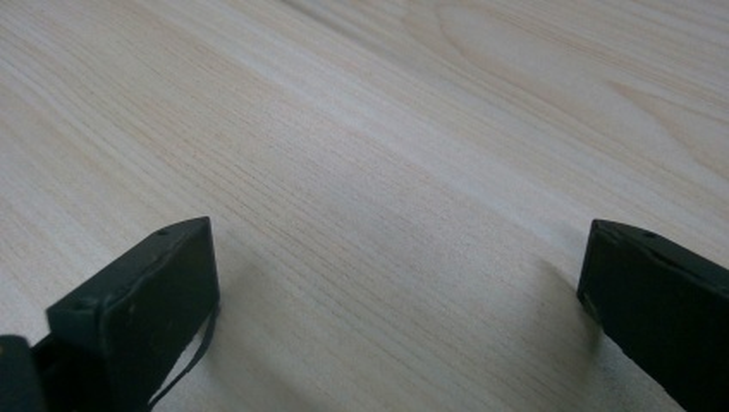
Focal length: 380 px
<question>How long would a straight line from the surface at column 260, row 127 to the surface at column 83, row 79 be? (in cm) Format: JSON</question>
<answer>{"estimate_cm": 7.0}</answer>
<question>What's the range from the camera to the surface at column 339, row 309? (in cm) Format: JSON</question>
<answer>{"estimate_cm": 9.7}</answer>
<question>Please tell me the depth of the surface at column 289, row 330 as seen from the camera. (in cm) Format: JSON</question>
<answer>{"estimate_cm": 9.5}</answer>
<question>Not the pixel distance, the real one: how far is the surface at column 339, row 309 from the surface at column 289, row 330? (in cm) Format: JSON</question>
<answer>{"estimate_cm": 1.4}</answer>
